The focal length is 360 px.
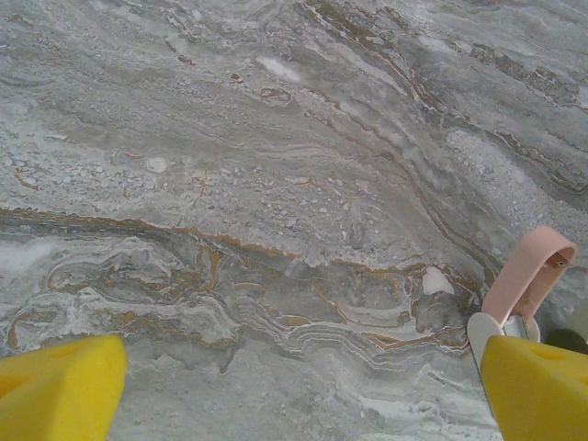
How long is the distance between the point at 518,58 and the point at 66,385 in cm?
42.2

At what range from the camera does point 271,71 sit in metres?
0.254

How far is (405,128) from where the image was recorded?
0.874 ft

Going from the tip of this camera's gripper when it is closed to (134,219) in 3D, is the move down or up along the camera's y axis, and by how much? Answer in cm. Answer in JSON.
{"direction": "up", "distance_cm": 3.6}

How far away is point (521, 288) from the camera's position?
6.99 inches

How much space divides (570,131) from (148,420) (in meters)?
0.387

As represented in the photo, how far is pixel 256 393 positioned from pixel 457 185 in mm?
193

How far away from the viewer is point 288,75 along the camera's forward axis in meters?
0.257

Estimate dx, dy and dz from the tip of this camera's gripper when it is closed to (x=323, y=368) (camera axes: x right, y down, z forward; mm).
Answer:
(12, 40, 90)

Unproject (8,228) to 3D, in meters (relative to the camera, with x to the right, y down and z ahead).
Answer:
(-0.139, 0.003, 0.171)

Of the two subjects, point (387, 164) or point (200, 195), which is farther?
point (387, 164)

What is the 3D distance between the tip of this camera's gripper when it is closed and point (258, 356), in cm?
9.3

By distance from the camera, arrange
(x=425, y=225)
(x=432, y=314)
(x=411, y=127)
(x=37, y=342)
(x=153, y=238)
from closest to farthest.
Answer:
(x=37, y=342)
(x=153, y=238)
(x=432, y=314)
(x=425, y=225)
(x=411, y=127)

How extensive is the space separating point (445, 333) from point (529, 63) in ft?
0.961

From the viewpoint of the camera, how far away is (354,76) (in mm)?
274

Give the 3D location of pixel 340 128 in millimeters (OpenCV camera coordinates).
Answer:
(29, -64, 250)

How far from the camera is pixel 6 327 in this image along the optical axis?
0.155 m

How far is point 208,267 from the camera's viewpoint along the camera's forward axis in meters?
0.188

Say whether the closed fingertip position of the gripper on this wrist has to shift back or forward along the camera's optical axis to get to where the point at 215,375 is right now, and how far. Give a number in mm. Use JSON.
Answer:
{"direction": "forward", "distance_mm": 76}

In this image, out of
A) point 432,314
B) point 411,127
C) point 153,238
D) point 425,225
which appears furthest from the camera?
point 411,127

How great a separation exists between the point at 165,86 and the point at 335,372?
196mm

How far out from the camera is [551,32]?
0.380m

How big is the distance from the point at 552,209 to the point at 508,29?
0.205m

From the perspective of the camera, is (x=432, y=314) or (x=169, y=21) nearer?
(x=432, y=314)

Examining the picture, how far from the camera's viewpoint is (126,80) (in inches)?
8.65

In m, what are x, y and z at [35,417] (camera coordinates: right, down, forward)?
(-0.047, 0.035, 0.064)

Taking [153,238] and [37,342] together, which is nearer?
[37,342]
